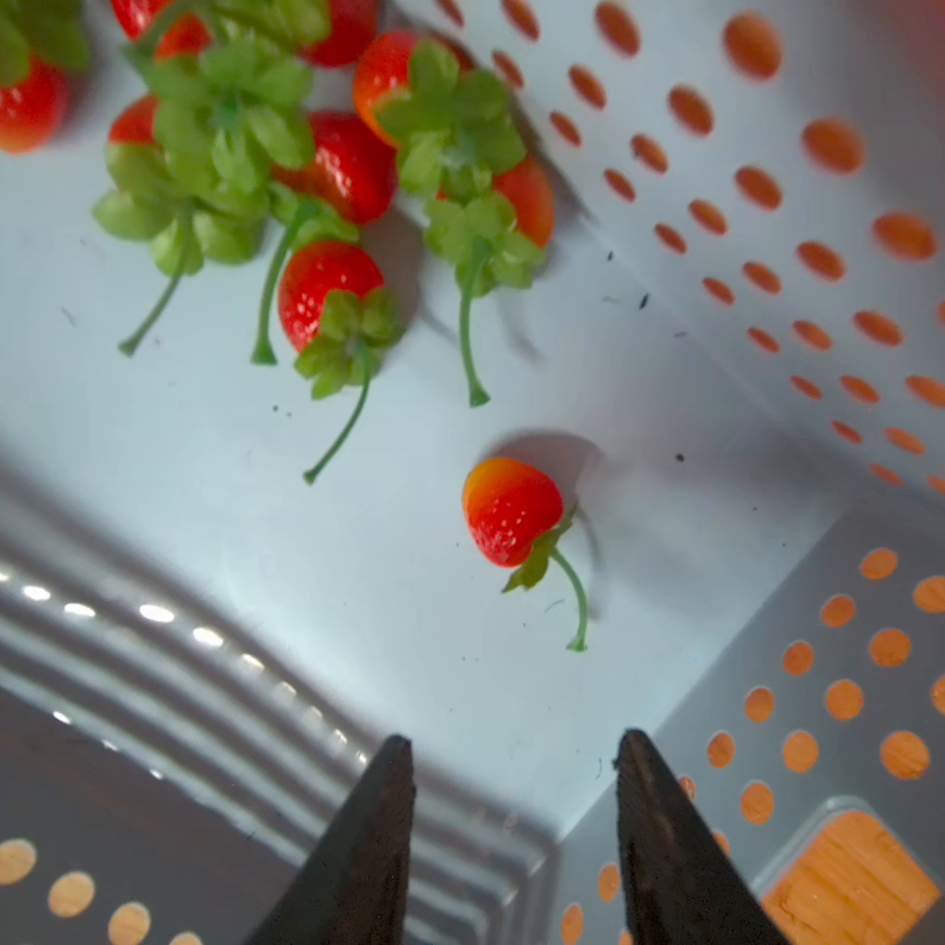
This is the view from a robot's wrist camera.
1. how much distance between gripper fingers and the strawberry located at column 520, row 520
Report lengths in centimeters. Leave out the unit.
5.2
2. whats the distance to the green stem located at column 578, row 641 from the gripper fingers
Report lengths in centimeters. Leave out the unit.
5.5
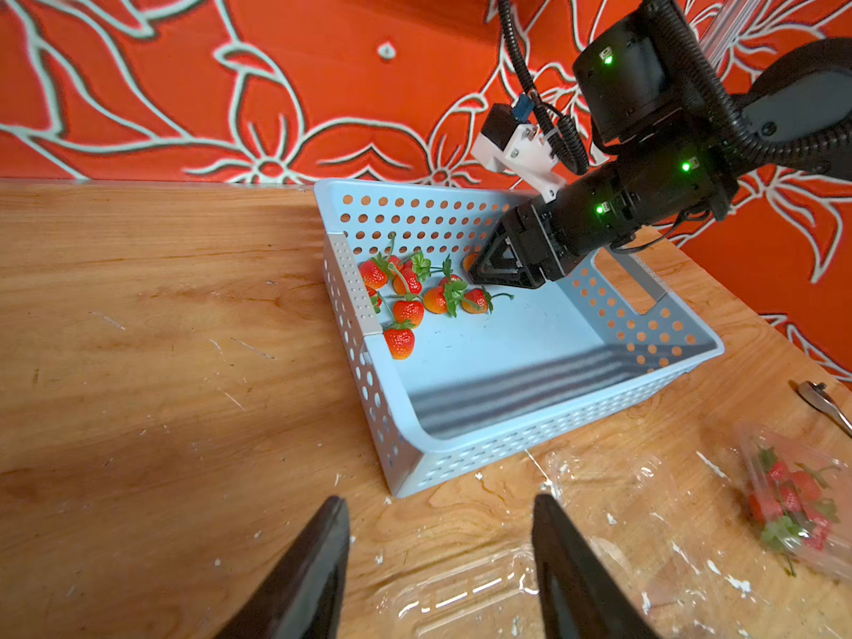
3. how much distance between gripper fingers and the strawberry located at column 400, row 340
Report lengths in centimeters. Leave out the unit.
18.8
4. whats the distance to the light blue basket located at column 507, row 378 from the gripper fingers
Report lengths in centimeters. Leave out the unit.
22.0
